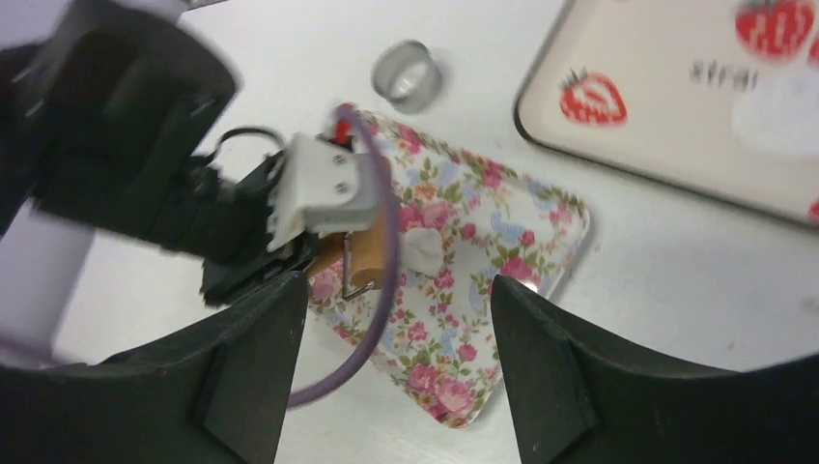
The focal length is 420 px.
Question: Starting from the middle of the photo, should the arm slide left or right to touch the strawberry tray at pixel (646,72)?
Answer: right

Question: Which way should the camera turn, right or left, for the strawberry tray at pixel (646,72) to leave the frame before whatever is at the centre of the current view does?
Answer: left

